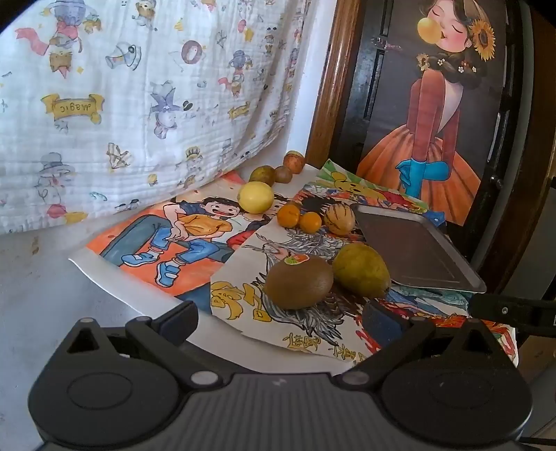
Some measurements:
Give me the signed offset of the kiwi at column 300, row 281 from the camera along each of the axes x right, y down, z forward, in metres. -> [0.017, 0.035, 0.217]
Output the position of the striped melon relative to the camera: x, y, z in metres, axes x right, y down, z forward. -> [0.091, -0.036, 0.392]
